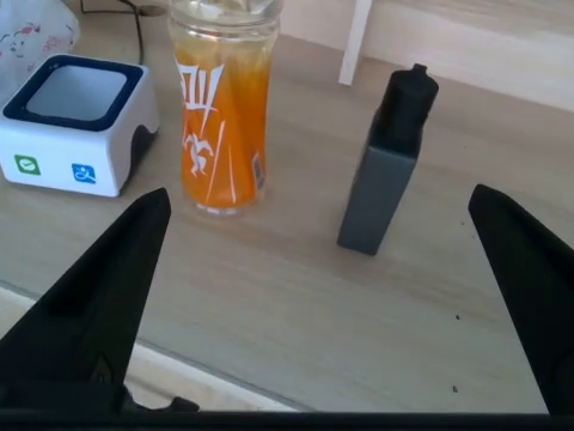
The distance from the dark grey pump bottle seen at x=386, y=162 to the orange drink bottle seen at x=221, y=108 is 109 mm.
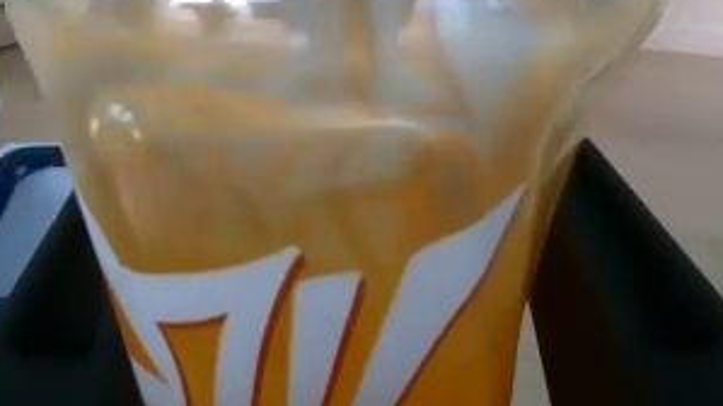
The distance from the surface at x=692, y=90 to the surface at x=8, y=90 is 443 mm.
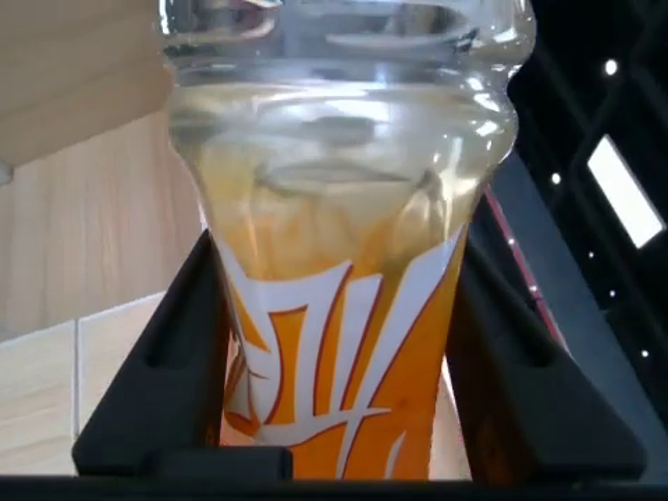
The distance from the surface at x=145, y=244 to the surface at x=82, y=288 is 188 mm.
